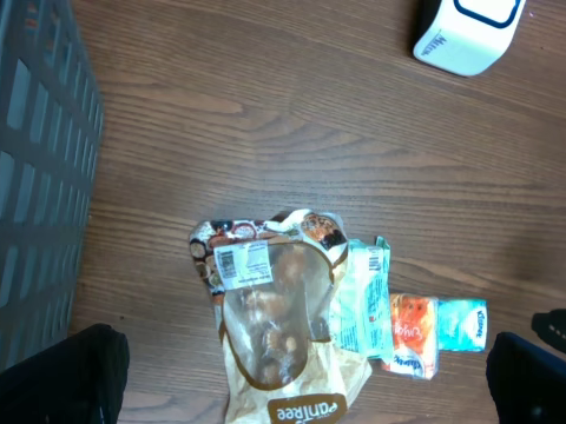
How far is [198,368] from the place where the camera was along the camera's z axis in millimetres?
361

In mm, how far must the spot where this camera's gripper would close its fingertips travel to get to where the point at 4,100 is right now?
140

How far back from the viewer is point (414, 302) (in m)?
0.370

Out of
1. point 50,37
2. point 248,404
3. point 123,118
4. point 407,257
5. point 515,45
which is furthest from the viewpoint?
point 515,45

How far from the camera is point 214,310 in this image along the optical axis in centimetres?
36.7

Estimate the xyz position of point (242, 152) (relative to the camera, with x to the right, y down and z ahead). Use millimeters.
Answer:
(-40, -59, 384)

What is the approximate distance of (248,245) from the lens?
0.342 m

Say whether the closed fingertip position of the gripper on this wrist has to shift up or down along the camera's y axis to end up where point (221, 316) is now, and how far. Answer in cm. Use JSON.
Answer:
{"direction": "down", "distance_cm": 6.3}

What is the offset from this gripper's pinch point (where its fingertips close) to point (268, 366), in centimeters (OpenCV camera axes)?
(-1.7, 10.2, 24.2)

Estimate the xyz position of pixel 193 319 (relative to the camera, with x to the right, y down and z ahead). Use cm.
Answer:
(-8.3, 10.1, 36.3)

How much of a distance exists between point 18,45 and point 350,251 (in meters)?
0.299

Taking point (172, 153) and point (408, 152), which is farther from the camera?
point (408, 152)

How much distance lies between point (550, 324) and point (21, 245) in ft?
1.298

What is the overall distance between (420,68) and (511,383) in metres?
0.417

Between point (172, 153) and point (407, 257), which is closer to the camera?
point (172, 153)

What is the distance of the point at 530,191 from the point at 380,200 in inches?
7.91

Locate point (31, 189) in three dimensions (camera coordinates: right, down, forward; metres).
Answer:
(-0.121, -0.011, 0.191)

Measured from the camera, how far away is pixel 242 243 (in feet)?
1.130

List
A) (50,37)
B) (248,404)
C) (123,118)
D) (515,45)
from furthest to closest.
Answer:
(515,45)
(123,118)
(248,404)
(50,37)

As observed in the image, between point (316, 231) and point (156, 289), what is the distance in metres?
0.157

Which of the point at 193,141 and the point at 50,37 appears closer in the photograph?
the point at 50,37

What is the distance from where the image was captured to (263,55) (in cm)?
39.6

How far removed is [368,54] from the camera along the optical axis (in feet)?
1.377

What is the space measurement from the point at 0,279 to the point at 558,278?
0.539 meters

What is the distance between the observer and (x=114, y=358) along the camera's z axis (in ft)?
0.321

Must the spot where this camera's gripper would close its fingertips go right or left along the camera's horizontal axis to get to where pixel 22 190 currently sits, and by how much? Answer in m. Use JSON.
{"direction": "left", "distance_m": 0.122}

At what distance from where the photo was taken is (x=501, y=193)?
440 mm
